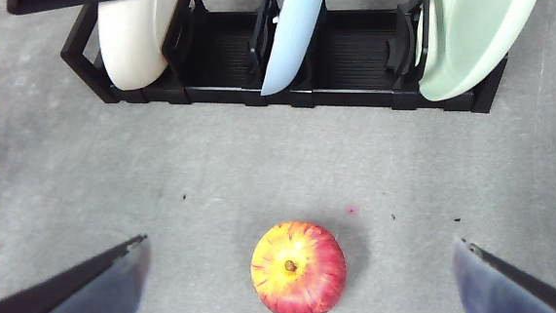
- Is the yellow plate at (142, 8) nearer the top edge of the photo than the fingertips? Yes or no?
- Yes.
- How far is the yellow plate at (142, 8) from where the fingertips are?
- 28.0 centimeters.
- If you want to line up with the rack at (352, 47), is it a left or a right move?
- Right.
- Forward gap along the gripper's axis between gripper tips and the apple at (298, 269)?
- 14.9 centimeters.
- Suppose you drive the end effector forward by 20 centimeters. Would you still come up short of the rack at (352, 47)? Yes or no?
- Yes.
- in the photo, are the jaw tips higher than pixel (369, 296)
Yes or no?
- Yes.
